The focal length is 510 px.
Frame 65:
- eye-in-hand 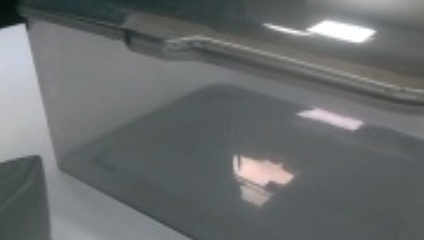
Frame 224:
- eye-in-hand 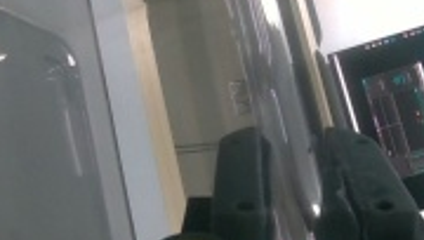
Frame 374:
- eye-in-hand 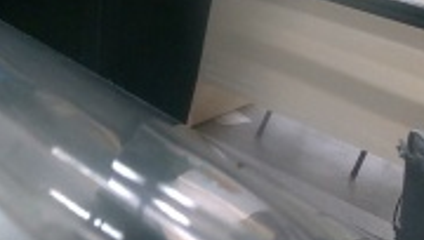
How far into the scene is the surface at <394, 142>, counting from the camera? Approximately 139.1 cm.
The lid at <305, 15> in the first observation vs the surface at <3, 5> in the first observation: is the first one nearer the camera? Yes.
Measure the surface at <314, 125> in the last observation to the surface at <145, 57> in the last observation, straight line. About 54.8 cm apart.
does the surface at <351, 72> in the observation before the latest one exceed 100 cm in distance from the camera Yes.
